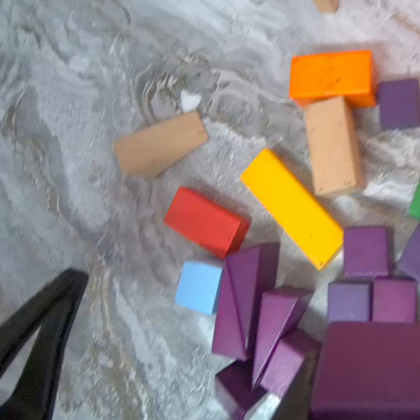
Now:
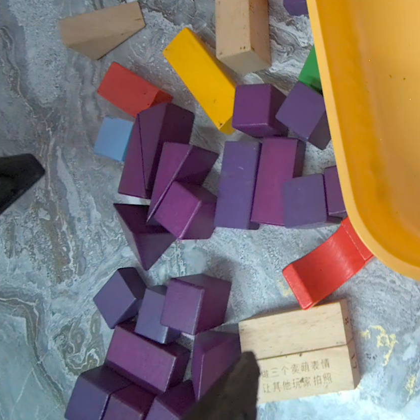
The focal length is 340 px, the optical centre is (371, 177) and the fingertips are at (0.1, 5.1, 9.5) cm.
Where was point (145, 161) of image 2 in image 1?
[241, 315]
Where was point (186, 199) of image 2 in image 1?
[292, 357]
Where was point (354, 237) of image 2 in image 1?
out of view
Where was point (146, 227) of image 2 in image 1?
[252, 391]
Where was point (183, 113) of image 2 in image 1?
[271, 248]
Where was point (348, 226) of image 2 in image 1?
out of view
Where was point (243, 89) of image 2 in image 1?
[354, 232]
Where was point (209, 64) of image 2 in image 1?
[305, 198]
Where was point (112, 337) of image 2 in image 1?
out of view
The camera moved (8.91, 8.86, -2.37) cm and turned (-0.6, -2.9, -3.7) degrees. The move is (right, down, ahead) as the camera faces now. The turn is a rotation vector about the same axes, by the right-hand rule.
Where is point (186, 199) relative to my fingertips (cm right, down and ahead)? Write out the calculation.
Match in image 1: (292, 357)
Lens distortion: small
Corrected for the turn = (292, 357) rotated by (0.6, 2.9, 3.7) degrees = (299, 346)
Shift in y = 346 - 199 = 147 px
Pixels from centre = 346 - 177 = 169 px
Depth = (focal length * move down - pixels from centre * move ahead) / shift = (340 * 8.86 - 169 * (-2.37)) / 147 = (3012.4 - (-400.53)) / 147 = 3412.93 / 147 = 23.2 cm
Right of the camera = (x - centre x) * depth / focal length = (186 - 371) * 23.2 / 340 = -12.6 cm
Down from the camera = (y - centre y) * depth / focal length = (199 - 177) * 23.2 / 340 = 1.5 cm
Offset = (right, down, depth) - fingertips = (-12.6, 1.5, 23.2) - (0.1, 5.1, 9.5) = (-12.7, -3.6, 13.7) cm
Between the fingers? no
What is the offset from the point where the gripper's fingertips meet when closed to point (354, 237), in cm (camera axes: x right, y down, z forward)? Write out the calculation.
Match in image 1: out of view, so can't triangulate
Depth: about 20.8 cm
Right of the camera: about -1.1 cm
Down from the camera: about 3.4 cm
Offset = (right, down, depth) - fingertips = (-1.1, 3.4, 20.8) - (0.1, 5.1, 9.5) = (-1.2, -1.7, 11.3) cm
Between the fingers? no
